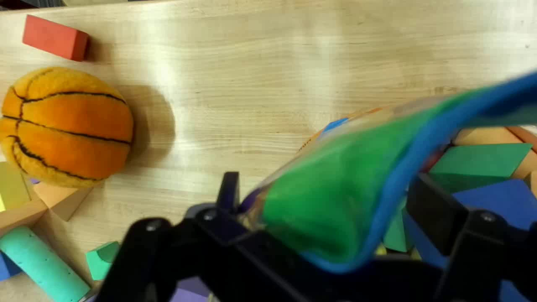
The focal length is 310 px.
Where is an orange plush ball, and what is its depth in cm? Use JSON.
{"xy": [67, 126], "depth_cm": 30.2}
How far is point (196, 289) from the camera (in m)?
0.345
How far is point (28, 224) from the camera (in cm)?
42.8
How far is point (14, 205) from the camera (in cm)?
42.5
